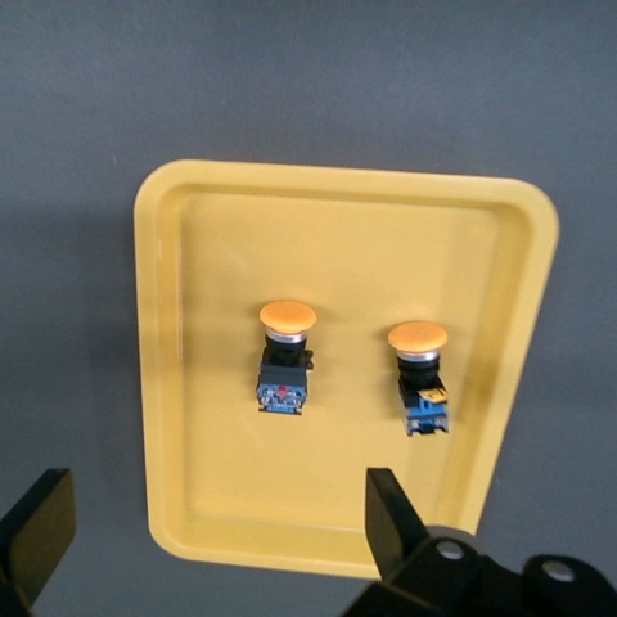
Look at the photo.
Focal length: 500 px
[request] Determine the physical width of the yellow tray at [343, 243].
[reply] 26.6 cm
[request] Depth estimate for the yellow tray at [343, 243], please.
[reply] 34.5 cm
